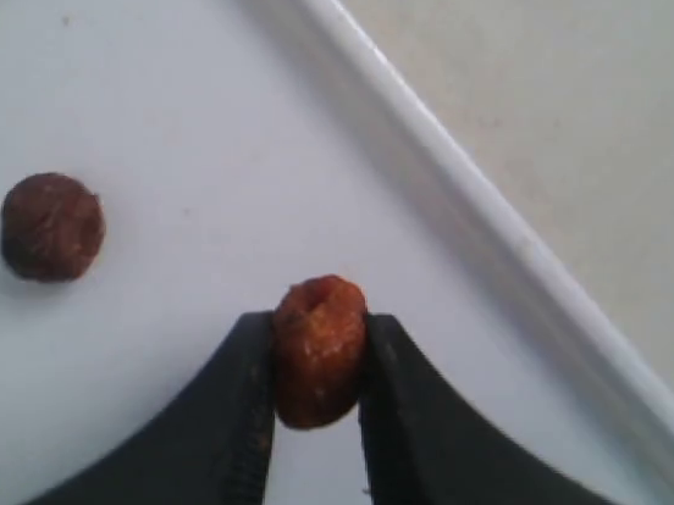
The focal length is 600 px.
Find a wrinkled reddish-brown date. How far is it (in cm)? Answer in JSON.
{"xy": [320, 316], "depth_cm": 10.7}
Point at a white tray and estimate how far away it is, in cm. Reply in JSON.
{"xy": [181, 71], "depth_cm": 14.7}
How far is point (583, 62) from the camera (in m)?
0.14
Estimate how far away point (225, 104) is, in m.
0.15
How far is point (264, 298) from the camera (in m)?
0.16
